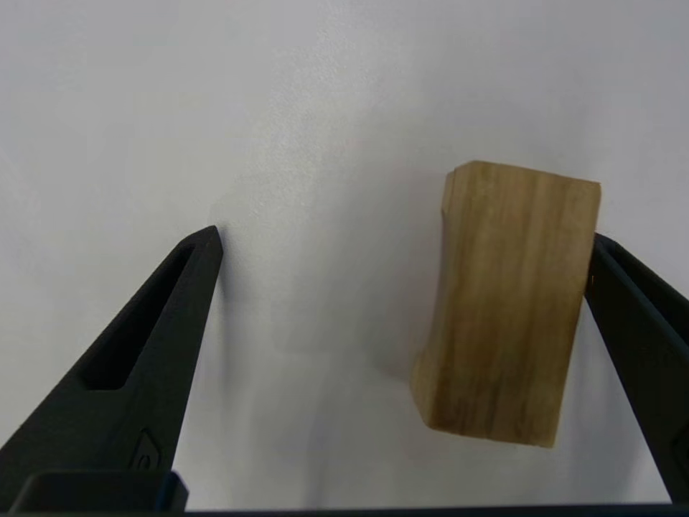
(1) Check: the arch block @ column 509, row 301 nearer than 220mm to camera?
Solution: yes
(2) Check: the spot at column 505, row 360 nearer than 60mm to camera?
Solution: no
(3) Check: the spot at column 242, row 330 nearer than 50mm to camera?
Solution: no
(4) Check: the spot at column 61, row 433 nearer than 100mm to camera?
Solution: yes
